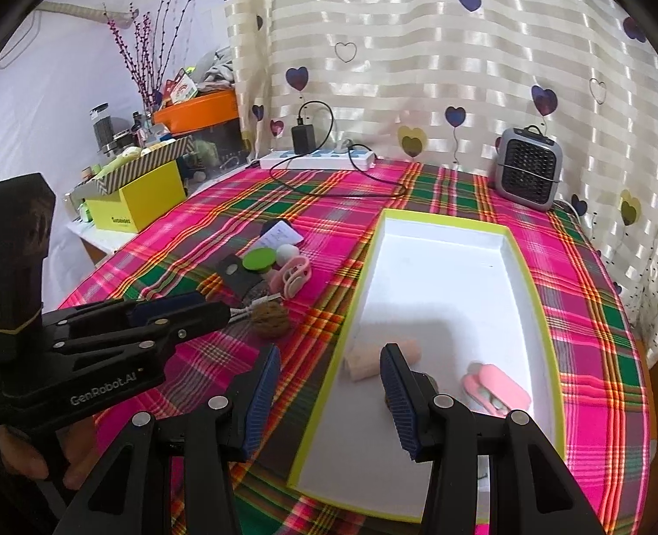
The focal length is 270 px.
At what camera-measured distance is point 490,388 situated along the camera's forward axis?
0.419ft

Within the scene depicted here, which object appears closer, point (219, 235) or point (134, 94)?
point (219, 235)

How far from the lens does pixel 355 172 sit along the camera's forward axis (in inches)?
20.08

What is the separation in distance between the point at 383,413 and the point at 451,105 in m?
0.54

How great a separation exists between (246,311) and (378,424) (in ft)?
0.47

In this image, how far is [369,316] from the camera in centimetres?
21.7

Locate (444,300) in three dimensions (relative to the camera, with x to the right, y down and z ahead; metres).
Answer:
(0.102, 0.028, 0.223)

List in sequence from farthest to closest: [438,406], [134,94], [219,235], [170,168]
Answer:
[134,94] → [170,168] → [219,235] → [438,406]

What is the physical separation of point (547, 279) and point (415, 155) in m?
0.41

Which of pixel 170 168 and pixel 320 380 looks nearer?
pixel 320 380

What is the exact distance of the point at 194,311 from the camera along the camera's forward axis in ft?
0.46

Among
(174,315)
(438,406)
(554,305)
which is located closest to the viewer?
(438,406)

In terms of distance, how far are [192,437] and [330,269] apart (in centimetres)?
22.4

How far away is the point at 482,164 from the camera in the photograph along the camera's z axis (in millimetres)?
475

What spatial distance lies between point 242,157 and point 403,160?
405 mm

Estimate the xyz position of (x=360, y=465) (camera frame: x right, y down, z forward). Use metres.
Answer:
(0.018, 0.114, 0.124)

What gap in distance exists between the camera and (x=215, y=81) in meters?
0.47

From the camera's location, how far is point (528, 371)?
0.15 meters

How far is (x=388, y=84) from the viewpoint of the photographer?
0.46 meters

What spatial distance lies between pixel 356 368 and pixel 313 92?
0.61 m

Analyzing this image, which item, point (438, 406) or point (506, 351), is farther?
point (506, 351)

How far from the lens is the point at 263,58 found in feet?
1.62

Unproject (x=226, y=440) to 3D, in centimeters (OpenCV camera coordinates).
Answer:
(-2.8, 4.7, 5.8)
